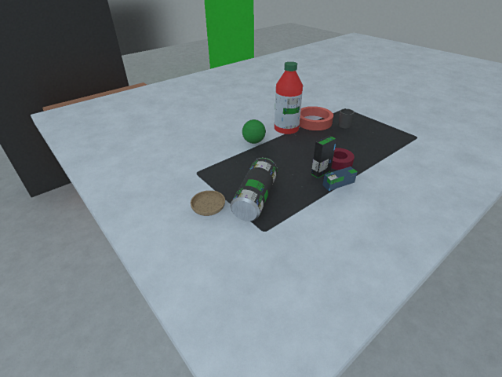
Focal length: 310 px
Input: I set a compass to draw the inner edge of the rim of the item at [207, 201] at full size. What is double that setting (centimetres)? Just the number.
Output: 5.9
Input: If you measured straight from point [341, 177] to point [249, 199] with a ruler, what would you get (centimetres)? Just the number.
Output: 20.3
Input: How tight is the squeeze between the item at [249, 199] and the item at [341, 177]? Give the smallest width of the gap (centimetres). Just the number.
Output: 9.1
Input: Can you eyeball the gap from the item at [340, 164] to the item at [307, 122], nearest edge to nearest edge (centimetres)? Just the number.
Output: 12.0
